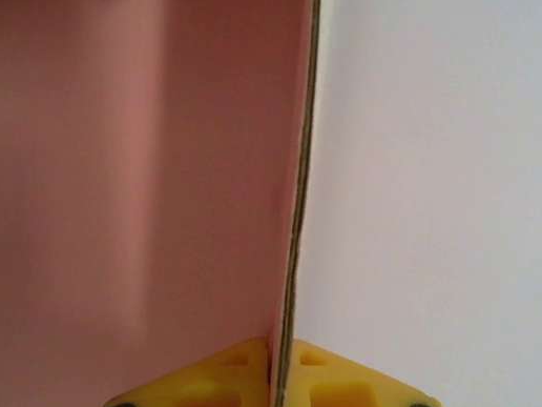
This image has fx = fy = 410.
| sensor-to-spot at pixel [438, 232] distance | 50.1cm |
| the spot at pixel [474, 292] depth value | 49.6cm |
| estimated 3D distance, the spot at pixel [225, 385] to the spot at pixel [363, 211] | 48.3cm |
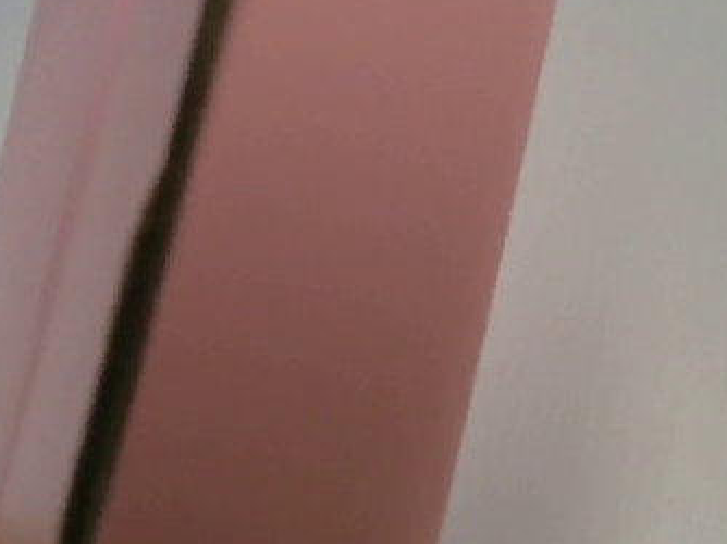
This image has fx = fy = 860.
| sensor-to-spot at pixel [290, 70] distance | 6.4cm |
| the spot at pixel [114, 512] depth value | 6.4cm |
| estimated 3D distance, the spot at pixel [364, 90] to the spot at pixel [290, 70] | 0.6cm |
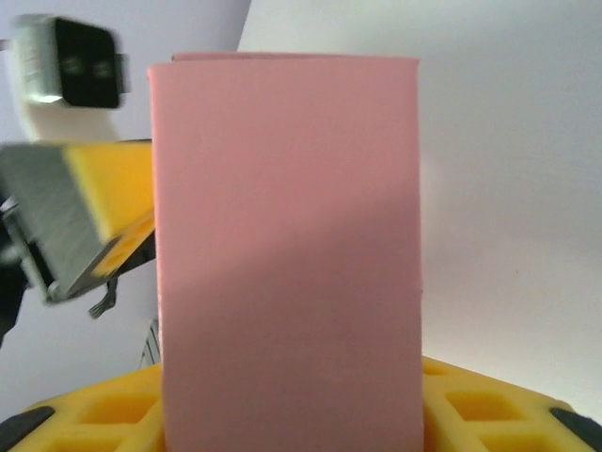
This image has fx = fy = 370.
| sensor-to-spot at pixel [104, 401] distance | 6.7cm |
| the spot at pixel [547, 299] depth value | 16.1cm |
| estimated 3D distance, the spot at pixel [516, 418] to the spot at pixel [514, 28] | 21.2cm |
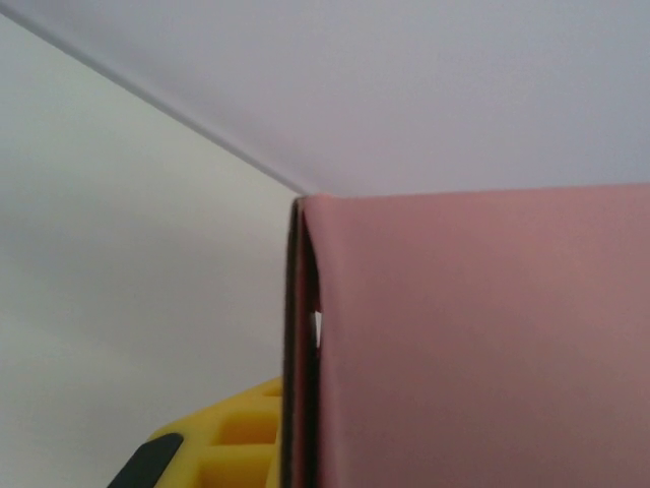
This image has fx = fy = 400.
| sensor-to-spot at pixel [529, 27] distance | 39.2cm |
| the spot at pixel [50, 263] depth value | 23.8cm |
| estimated 3D distance, the spot at pixel [102, 397] to the spot at pixel [101, 185] | 16.0cm |
